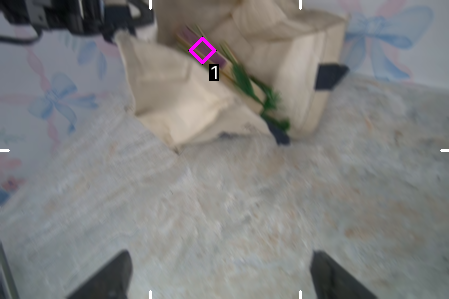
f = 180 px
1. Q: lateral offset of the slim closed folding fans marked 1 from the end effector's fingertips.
Seen from the wrist camera, the slim closed folding fans marked 1 is offset from the fingertips by 45 millimeters to the left.
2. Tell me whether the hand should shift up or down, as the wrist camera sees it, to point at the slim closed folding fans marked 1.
Going by the hand-eye camera, the hand must shift toward the slim closed folding fans marked 1 up.
